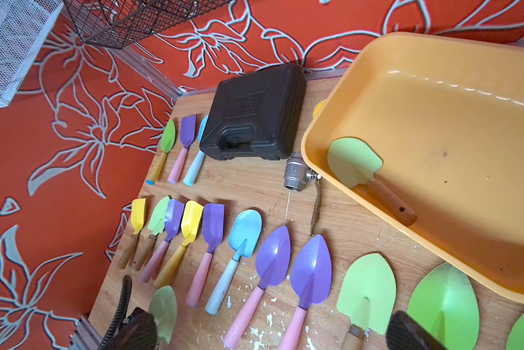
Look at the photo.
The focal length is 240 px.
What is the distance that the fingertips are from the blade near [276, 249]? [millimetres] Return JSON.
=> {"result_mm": 358}
